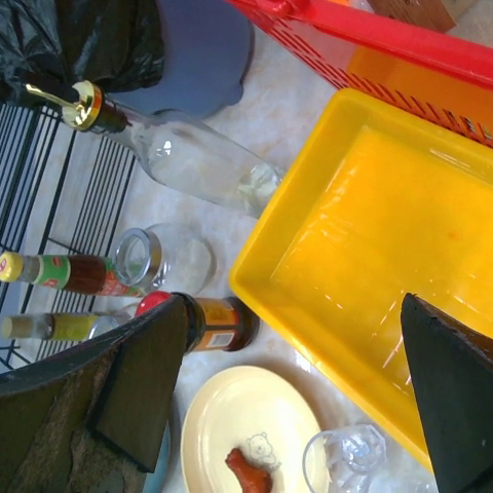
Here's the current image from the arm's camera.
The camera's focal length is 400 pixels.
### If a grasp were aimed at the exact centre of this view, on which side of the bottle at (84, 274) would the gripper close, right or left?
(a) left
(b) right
b

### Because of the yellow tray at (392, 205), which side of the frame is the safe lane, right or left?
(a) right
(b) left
b

